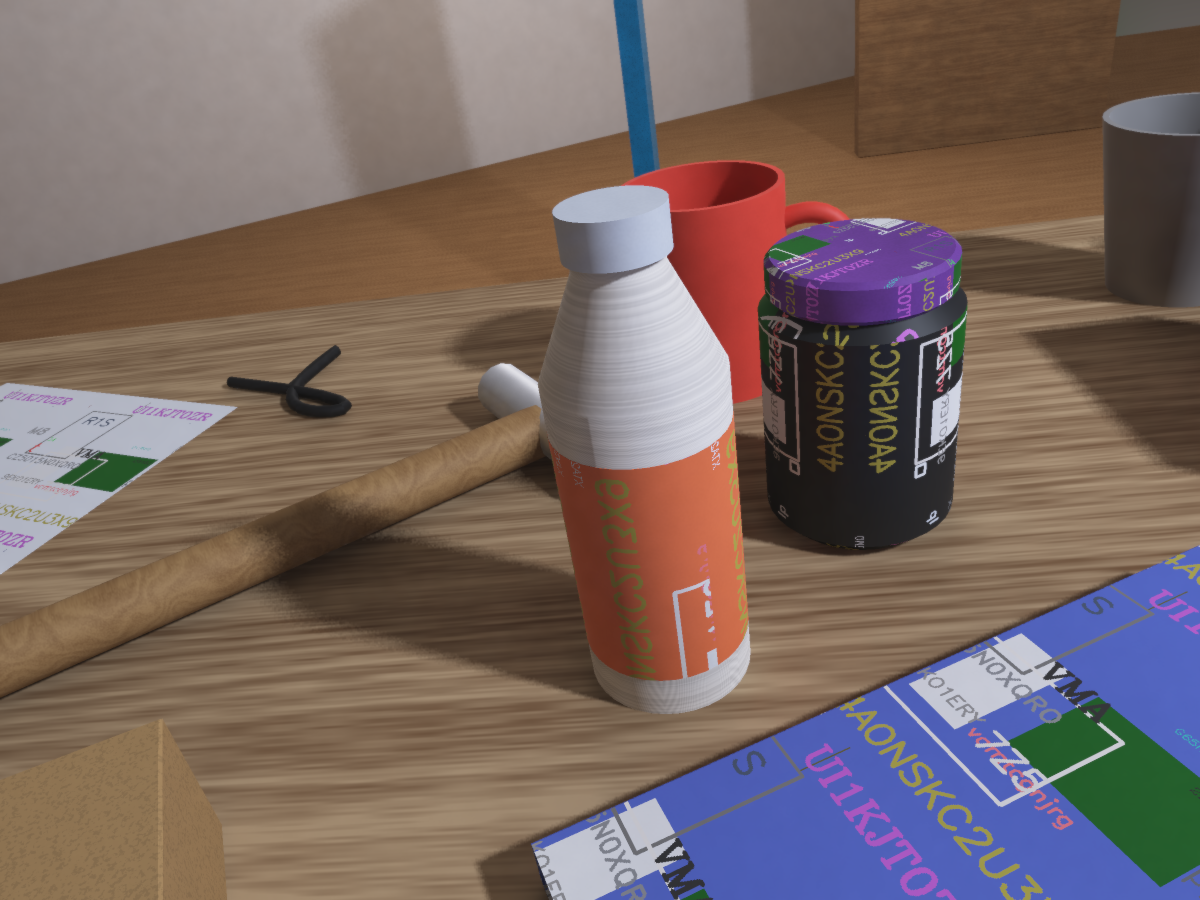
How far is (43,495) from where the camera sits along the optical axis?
1.551 ft

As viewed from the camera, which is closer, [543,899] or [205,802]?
[543,899]

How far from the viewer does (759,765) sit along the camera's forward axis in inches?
9.72

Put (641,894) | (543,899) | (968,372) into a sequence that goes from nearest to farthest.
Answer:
1. (641,894)
2. (543,899)
3. (968,372)

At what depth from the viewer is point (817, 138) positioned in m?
3.486

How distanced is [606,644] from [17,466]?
39.9 centimetres

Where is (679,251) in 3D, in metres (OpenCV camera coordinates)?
(0.036, -0.091, 0.415)

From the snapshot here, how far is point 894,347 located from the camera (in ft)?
0.964

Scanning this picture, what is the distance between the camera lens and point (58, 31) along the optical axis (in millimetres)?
3092

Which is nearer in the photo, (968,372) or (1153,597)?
(1153,597)

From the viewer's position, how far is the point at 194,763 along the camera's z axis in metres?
0.300

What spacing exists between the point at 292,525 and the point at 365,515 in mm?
30

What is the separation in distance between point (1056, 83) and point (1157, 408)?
10.348ft

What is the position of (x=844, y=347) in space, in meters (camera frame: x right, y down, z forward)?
(0.080, -0.034, 0.296)

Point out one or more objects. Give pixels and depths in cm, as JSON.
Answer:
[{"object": "bottle", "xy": [645, 459], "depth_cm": 24.0}]

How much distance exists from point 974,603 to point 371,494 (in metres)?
0.241

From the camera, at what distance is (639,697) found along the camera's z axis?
28.9 cm

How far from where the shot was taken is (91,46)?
3146 millimetres
